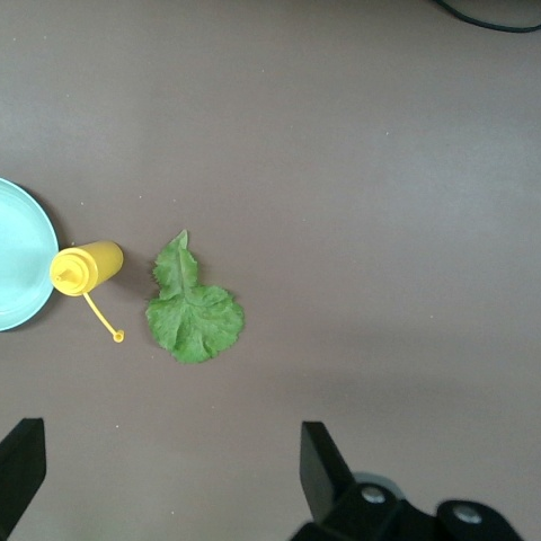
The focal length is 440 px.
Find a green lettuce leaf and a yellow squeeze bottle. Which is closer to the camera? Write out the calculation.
Green lettuce leaf: pixel (196, 320), depth ≈ 56.3 cm
Yellow squeeze bottle: pixel (79, 267), depth ≈ 41.3 cm
Comparison: 41.3 < 56.3
Closer to the camera: yellow squeeze bottle
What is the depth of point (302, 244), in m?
0.556
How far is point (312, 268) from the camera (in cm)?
56.1
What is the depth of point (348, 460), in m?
0.600
